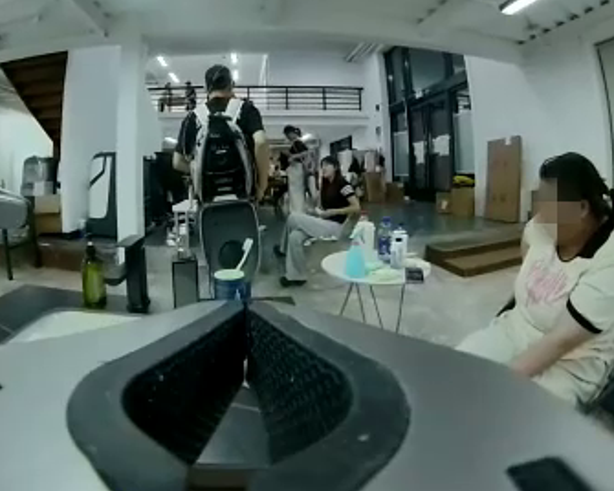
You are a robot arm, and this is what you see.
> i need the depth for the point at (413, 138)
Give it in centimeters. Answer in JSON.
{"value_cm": 533.8}
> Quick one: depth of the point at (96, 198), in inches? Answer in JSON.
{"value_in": 108.0}
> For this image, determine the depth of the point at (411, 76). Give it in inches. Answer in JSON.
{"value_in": 194.7}
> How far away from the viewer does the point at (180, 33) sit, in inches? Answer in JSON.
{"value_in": 83.4}
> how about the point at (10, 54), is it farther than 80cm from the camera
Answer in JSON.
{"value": true}
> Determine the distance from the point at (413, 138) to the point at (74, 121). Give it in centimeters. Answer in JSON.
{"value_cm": 584.5}
